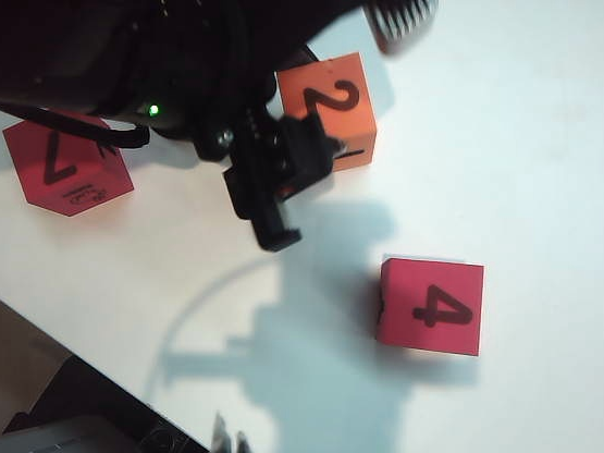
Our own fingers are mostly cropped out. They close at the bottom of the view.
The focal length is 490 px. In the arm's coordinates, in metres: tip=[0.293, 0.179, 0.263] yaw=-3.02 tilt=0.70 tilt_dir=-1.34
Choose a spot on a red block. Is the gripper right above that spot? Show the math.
Red block: at (432, 298)
Going straight down, the gripper lands at: (300, 367)
Offset right in the picture: about 0.075 m
Offset up in the picture: about 0.043 m
Picture right, in the arm's axes = (cos(yaw), sin(yaw)) = (cos(-3.02), sin(-3.02)) = (-0.993, -0.121)
Picture up, in the arm's axes = (-sin(yaw), cos(yaw)) = (0.121, -0.993)
Move = offset right * picture right + offset up * picture up = 0.075 * (-0.993, -0.121) + 0.043 * (0.121, -0.993) = (-0.069, -0.052) m
New position = tip + move = (0.293, 0.179) + (-0.069, -0.052) = (0.224, 0.127) m
Length of the move = sqrt((-0.069)^2 + (-0.052)^2) = 0.086 m
Lined up (within 0.02 m)? 0.086 >= 0.02, so no
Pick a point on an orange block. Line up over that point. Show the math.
Orange block: at (329, 87)
Going straight down, the gripper lands at: (300, 367)
Offset right in the picture: about 0.018 m
Offset up in the picture: about 0.163 m
Picture right, in the arm's axes = (cos(yaw), sin(yaw)) = (cos(-3.02), sin(-3.02)) = (-0.993, -0.121)
Picture up, in the arm's axes = (-sin(yaw), cos(yaw)) = (0.121, -0.993)
Move = offset right * picture right + offset up * picture up = 0.018 * (-0.993, -0.121) + 0.163 * (0.121, -0.993) = (0.002, -0.164) m
New position = tip + move = (0.293, 0.179) + (0.002, -0.164) = (0.295, 0.015) m
Length of the move = sqrt(0.002^2 + (-0.164)^2) = 0.164 m
Lined up before the move (within 0.02 m)? 0.164 >= 0.02, so no
